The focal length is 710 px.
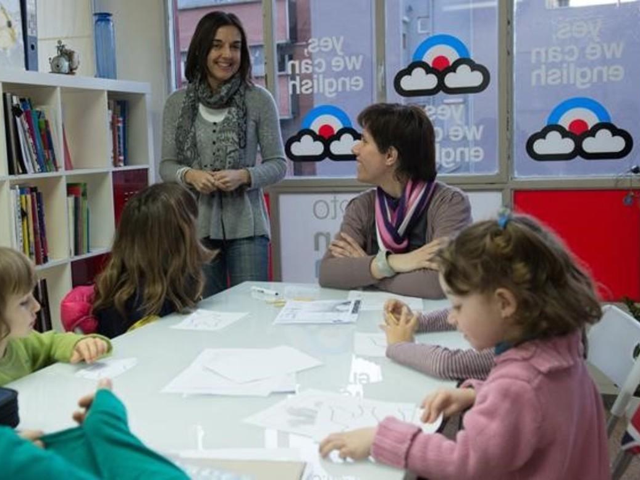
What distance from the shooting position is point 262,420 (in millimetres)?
1249

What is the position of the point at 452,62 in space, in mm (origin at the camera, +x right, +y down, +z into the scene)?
(658, -883, 3510)

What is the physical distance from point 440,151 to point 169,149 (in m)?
1.44

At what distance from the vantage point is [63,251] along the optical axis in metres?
0.94

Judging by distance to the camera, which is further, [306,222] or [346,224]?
[306,222]

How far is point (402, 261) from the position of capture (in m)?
2.24

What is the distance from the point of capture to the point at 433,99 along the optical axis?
359 cm

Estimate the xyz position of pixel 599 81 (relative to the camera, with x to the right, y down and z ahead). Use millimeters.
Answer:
(1328, -751, 3345)

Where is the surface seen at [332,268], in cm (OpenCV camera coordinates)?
(4, 9, 235)

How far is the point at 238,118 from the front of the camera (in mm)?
2830

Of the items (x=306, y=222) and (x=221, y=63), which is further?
(x=306, y=222)

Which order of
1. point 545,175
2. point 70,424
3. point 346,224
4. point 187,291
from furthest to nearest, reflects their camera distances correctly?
point 545,175 > point 346,224 > point 187,291 > point 70,424

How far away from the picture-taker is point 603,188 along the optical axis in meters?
3.37

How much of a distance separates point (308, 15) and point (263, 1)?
0.25 metres

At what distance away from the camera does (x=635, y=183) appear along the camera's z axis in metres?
3.31

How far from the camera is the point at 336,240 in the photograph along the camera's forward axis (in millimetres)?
2421

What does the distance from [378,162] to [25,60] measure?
1.62 meters

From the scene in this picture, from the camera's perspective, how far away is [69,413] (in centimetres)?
128

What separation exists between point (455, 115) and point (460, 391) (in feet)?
8.11

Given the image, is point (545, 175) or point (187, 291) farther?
point (545, 175)

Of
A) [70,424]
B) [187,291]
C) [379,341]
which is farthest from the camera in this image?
[187,291]

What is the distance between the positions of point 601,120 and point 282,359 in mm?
2412

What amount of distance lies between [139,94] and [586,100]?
7.14ft
